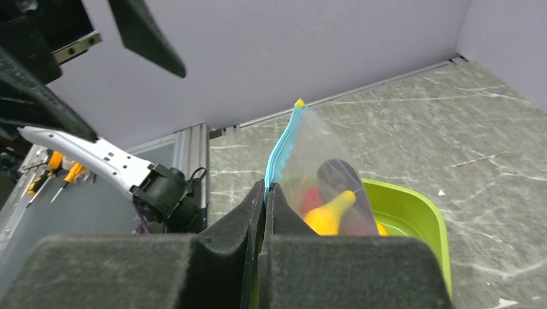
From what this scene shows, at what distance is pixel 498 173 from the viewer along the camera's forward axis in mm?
489

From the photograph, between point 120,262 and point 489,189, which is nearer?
point 120,262

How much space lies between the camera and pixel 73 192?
71.9 cm

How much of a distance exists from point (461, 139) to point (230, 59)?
52.9 cm

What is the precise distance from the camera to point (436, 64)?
0.754 meters

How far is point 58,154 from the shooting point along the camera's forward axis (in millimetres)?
748

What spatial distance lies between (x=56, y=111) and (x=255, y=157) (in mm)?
485

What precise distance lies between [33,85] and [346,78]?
0.688 metres

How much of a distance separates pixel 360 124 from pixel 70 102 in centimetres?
69.6

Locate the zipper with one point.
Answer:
(282, 150)

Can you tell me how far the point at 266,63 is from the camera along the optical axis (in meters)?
0.684

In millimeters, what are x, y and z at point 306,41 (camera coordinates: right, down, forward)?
(67, -266, 663)

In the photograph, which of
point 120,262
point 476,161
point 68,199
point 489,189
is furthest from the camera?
point 68,199

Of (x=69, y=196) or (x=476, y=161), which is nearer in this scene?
(x=476, y=161)

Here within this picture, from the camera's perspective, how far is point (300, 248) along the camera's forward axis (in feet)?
0.108

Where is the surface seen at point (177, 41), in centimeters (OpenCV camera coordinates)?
(-22.2, -24.7, 61.4)

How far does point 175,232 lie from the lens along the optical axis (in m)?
0.545

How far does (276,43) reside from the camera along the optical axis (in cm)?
65.4
